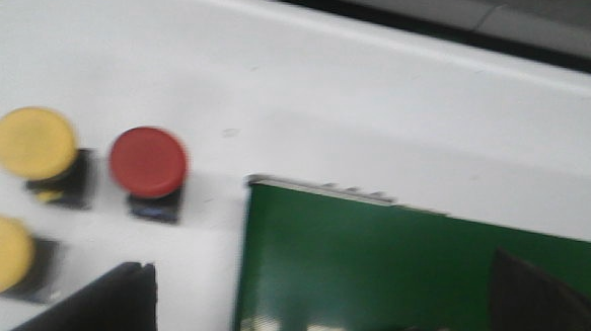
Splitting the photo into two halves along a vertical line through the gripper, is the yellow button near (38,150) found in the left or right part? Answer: left
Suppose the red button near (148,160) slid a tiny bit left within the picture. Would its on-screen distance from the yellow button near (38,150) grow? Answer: no
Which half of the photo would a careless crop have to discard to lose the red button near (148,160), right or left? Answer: left
